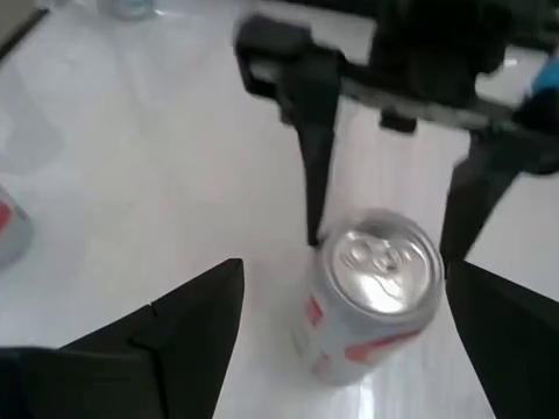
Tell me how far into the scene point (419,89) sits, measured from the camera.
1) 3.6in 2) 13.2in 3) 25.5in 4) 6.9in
4) 6.9in

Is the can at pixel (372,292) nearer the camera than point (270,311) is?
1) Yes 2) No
1) Yes

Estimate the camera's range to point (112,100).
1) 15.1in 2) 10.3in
1) 15.1in

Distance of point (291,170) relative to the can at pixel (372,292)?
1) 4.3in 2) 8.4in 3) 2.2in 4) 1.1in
2) 8.4in

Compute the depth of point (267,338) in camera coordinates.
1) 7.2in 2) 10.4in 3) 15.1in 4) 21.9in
2) 10.4in

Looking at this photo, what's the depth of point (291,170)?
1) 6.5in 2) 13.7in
2) 13.7in

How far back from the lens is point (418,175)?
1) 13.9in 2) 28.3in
1) 13.9in

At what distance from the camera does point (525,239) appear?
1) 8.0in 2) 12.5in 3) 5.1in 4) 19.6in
2) 12.5in

